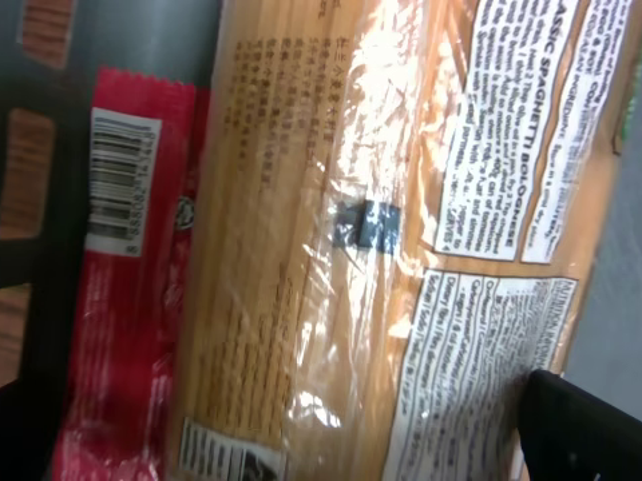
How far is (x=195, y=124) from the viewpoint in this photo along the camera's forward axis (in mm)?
102

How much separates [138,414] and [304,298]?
0.209 ft

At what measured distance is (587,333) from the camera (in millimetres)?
114

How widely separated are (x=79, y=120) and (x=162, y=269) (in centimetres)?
4.0

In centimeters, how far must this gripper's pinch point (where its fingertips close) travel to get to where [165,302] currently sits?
3.5

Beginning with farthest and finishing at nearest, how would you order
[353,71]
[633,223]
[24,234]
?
[633,223] → [24,234] → [353,71]

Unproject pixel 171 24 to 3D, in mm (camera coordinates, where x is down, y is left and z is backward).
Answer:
(-51, 36, -100)

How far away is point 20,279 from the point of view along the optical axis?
9.0 centimetres

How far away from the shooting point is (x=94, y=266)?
10.1 centimetres

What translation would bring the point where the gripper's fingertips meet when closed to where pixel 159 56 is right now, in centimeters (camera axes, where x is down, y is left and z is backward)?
(-7.8, 2.9, -0.6)

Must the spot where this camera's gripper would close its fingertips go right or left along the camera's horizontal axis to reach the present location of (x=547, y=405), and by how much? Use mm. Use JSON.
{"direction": "right", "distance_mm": 51}

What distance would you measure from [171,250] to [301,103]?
54 millimetres

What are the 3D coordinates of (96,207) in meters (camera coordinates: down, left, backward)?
(-0.008, 0.055, -0.101)

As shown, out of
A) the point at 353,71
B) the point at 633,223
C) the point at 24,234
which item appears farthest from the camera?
the point at 633,223

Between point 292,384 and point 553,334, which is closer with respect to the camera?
point 292,384

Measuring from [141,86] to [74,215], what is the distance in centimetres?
3.5

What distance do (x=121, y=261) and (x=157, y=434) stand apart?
44 millimetres

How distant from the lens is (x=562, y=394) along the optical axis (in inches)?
3.18

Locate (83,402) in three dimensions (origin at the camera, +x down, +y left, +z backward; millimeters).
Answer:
(40, 58, -101)

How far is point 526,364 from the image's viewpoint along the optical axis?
0.088 m

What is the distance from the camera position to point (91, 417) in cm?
10.1

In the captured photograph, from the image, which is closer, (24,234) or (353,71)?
(353,71)

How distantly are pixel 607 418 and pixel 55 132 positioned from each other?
11.8 centimetres

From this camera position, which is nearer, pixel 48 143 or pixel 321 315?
pixel 321 315

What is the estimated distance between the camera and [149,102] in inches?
3.98

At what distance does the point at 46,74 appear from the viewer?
0.280ft
